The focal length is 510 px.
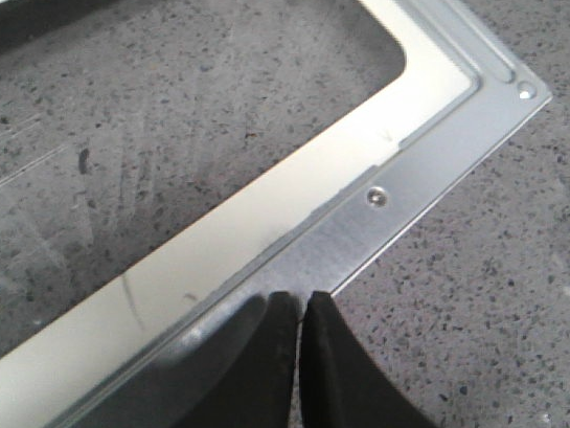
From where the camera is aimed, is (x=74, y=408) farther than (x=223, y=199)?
No

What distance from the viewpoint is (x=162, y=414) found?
0.412 ft

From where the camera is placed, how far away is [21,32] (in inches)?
7.67

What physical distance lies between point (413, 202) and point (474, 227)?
5.3cm

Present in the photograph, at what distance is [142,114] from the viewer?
7.53 inches

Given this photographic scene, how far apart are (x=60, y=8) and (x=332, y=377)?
18.5cm

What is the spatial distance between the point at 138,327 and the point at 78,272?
1.84 inches

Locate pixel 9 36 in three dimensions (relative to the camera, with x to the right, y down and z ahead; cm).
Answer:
(-10.2, -6.6, 19.4)

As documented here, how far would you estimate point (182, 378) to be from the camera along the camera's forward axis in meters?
0.129

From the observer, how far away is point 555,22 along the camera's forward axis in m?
0.245

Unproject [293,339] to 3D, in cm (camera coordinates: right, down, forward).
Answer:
(0.2, 2.2, 9.2)

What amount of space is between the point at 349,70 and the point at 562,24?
0.119 m

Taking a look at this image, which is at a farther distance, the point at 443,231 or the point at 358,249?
the point at 443,231

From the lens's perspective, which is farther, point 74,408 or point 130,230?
point 130,230

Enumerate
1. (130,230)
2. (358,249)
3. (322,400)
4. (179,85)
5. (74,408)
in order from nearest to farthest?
1. (322,400)
2. (74,408)
3. (358,249)
4. (130,230)
5. (179,85)

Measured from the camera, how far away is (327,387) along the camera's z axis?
78 mm

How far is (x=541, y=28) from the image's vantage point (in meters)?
0.242

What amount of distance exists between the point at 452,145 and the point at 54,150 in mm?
135

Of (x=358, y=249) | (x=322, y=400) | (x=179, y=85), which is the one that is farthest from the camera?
(x=179, y=85)

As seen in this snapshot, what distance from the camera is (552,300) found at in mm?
191

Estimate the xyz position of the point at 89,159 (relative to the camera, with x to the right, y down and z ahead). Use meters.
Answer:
(-0.068, -0.019, 0.182)

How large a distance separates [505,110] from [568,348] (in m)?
0.088

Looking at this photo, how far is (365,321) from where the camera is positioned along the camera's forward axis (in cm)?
17.7
